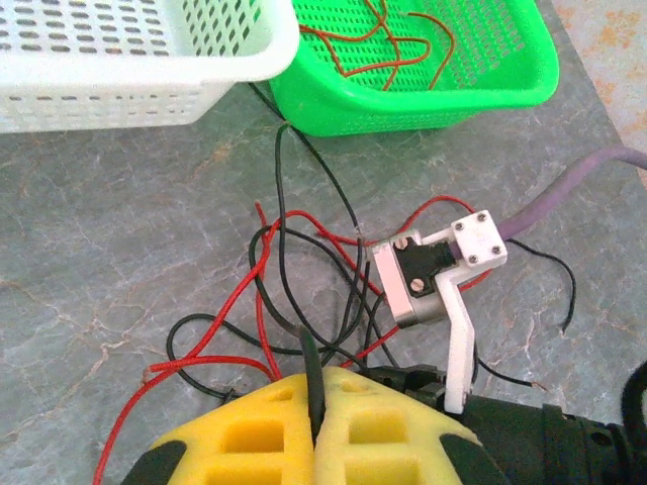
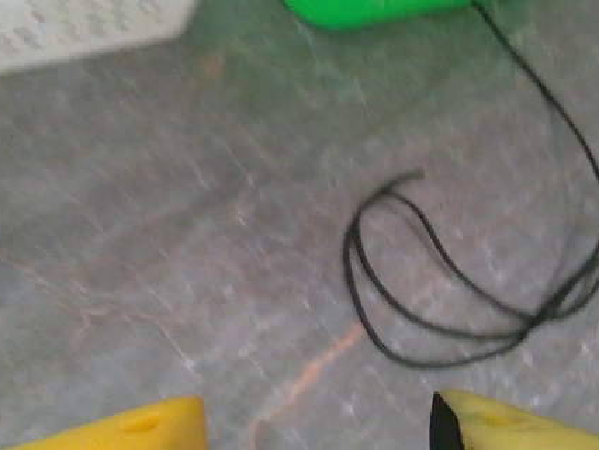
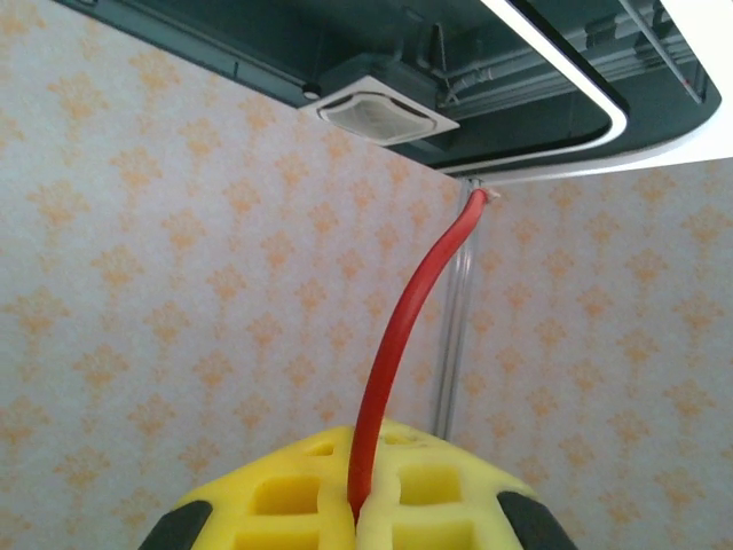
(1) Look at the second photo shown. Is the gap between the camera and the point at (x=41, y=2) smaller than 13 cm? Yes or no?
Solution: No.
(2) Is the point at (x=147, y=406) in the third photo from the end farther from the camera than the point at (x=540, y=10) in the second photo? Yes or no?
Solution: No.
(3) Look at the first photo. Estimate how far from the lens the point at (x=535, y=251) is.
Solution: Approx. 39.5 cm.
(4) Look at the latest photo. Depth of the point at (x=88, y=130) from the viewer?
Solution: Approx. 52.0 cm.
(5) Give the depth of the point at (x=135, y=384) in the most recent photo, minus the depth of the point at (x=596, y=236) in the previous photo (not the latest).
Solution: 25.0 cm.
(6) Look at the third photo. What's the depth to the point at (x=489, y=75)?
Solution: Approx. 303.4 cm.
